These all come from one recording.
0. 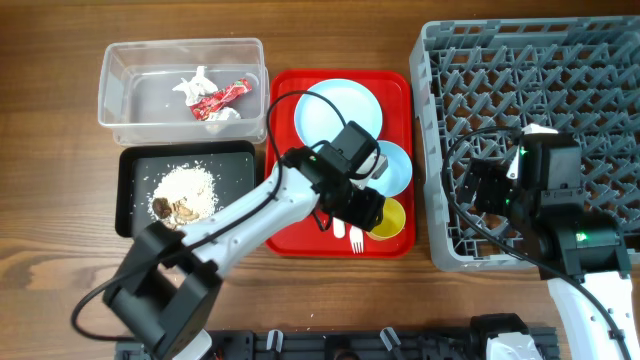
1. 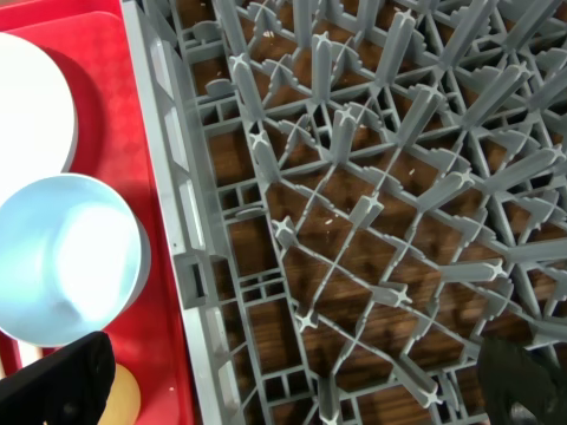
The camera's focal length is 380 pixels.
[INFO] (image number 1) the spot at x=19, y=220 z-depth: 28.5 cm
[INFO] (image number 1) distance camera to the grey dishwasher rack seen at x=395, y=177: 30.3 cm
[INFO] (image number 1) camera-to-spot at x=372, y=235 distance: 29.5 cm
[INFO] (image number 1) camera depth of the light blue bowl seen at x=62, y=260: 30.8 cm
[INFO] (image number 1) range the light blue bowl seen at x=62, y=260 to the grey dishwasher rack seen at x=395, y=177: 27.3 cm
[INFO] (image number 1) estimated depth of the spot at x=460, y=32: 26.1 cm
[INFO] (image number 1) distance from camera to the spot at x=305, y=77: 31.5 cm
